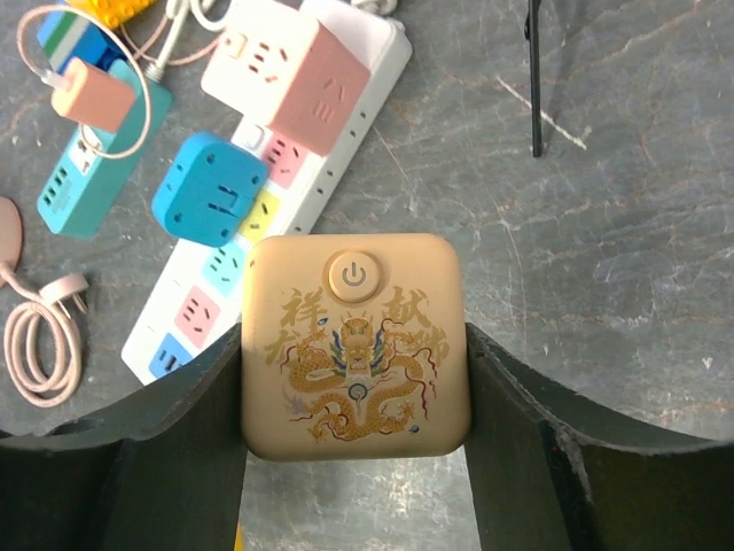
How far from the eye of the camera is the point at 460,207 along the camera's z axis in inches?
11.62

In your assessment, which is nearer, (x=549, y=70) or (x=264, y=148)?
(x=549, y=70)

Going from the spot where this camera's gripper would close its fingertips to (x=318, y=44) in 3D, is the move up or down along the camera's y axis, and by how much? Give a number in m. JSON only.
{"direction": "up", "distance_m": 0.134}

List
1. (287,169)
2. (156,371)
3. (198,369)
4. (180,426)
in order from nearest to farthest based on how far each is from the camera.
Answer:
(180,426), (198,369), (287,169), (156,371)

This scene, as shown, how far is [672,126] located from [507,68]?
94 mm

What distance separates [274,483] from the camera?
13.34 inches

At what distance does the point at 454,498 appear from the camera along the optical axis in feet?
0.926

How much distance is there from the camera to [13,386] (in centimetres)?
49.3

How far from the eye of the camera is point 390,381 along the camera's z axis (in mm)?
116

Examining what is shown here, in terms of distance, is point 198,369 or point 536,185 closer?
point 198,369

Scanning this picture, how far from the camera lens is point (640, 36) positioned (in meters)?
0.258

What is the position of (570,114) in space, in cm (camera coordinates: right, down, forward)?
(11.1, -8.8, 27.1)

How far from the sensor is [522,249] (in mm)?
277

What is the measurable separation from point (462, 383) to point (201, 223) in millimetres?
231

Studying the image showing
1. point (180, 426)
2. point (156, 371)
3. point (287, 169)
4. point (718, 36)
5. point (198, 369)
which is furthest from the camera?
point (156, 371)

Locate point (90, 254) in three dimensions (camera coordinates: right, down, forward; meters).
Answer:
(-0.255, -0.020, 0.453)

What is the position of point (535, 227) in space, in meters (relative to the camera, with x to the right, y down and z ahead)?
(0.093, -0.026, 0.275)

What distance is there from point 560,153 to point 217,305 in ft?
0.770

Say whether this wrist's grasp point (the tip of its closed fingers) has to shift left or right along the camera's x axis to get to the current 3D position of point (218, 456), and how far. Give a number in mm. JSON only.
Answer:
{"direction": "left", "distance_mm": 29}

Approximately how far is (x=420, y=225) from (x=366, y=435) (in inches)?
8.06

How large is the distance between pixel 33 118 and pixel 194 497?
0.570 m

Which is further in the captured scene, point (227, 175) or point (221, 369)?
point (227, 175)

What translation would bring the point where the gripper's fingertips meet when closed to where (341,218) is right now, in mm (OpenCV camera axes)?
(-15, -55, 183)

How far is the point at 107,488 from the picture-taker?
0.198 ft

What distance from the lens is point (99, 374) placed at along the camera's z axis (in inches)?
17.07

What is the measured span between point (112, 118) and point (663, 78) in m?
0.381

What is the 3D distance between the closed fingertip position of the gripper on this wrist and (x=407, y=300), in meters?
0.033
